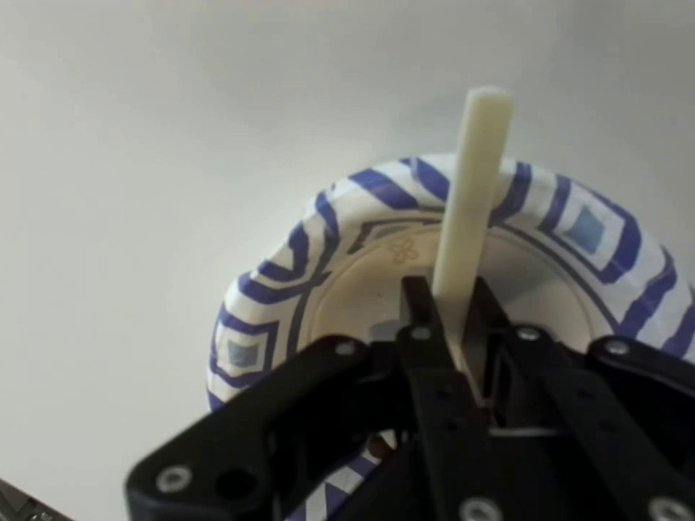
Q1. What's the range from the camera to the spot at <19, 414>? Answer in millimetres.
A1. 243

Q2. What's the range from the camera to the spot at <61, 446>? Answer in millimetres.
A2. 247

Q3. What's the range from the camera to the spot at <124, 136>? Answer in millimetres.
A3. 179

Q4. What's the range from the camera to the spot at <195, 341>? Answer in millimetres.
A4. 211

Q5. What's the range from the camera to the spot at <260, 113>? Answer in millimetres.
A5. 169

Q6. What's the range from the camera to the spot at <616, 418>? Answer in millimetres.
A6. 91

Q7. Need depth of the spot at <316, 187> from the camera. Answer in millimetres.
A7. 177

